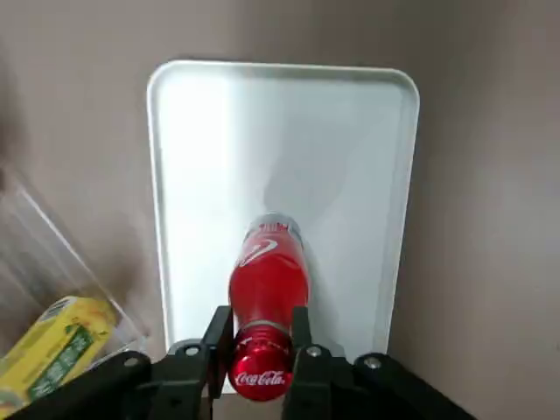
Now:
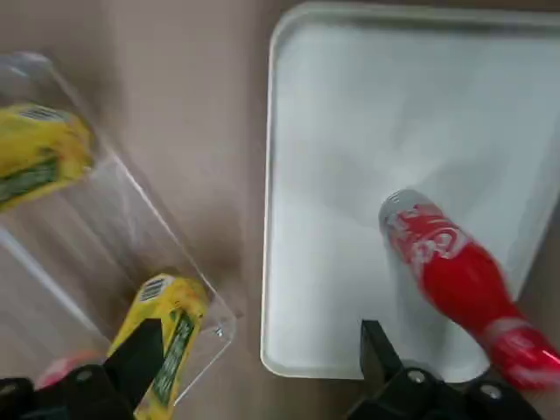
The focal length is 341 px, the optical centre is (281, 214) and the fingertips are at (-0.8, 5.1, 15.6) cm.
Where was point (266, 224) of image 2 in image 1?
[160, 245]
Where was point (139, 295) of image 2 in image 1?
[42, 316]
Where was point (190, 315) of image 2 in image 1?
[89, 331]
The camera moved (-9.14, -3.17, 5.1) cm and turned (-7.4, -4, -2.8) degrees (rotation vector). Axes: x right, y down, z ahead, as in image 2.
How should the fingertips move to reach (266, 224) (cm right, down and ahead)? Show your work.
Match in image 1: (160, 245)
Lens distortion: small
With the camera's turn undone = (160, 245) rotated by (7.4, 4, 2.8) degrees = (186, 195)
Shift in x = 186 - 266 = -80 px
Pixels from centre = 186 - 281 = -95 px
Depth = (focal length · move right - pixels from centre · move ahead) / shift = (341 · (-9.14) - (-95) · 5.1) / (-80) = (-3116.74 - (-484.5)) / (-80) = -2632.24 / (-80) = 32.9 cm
Right of the camera = (x - centre x) · depth / focal length = (266 - 281) · 32.9 / 341 = -1.4 cm
Down from the camera = (y - centre y) · depth / focal length = (224 - 214) · 32.9 / 341 = 1.0 cm
From the fingertips = (right, down, depth) - fingertips = (-1.4, 1.0, 32.9) - (-0.8, 5.1, 15.6) = (-0.6, -4.1, 17.3) cm
Is that point where the fingertips would close? no
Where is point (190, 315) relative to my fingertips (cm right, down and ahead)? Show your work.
Match in image 1: (89, 331)
Lens distortion: small
With the camera's turn undone = (89, 331) rotated by (7.4, 4, 2.8) degrees = (121, 272)
Shift in x = 121 - 190 = -69 px
Pixels from centre = 121 - 281 = -160 px
Depth = (focal length · move right - pixels from centre · move ahead) / shift = (341 · (-9.14) - (-160) · 5.1) / (-69) = (-3116.74 - (-816)) / (-69) = -2300.74 / (-69) = 33.3 cm
Right of the camera = (x - centre x) · depth / focal length = (190 - 281) · 33.3 / 341 = -8.9 cm
Down from the camera = (y - centre y) · depth / focal length = (315 - 214) · 33.3 / 341 = 9.9 cm
From the fingertips = (right, down, depth) - fingertips = (-8.9, 9.9, 33.3) - (-0.8, 5.1, 15.6) = (-8.1, 4.8, 17.7) cm
Is that point where the fingertips would close? no
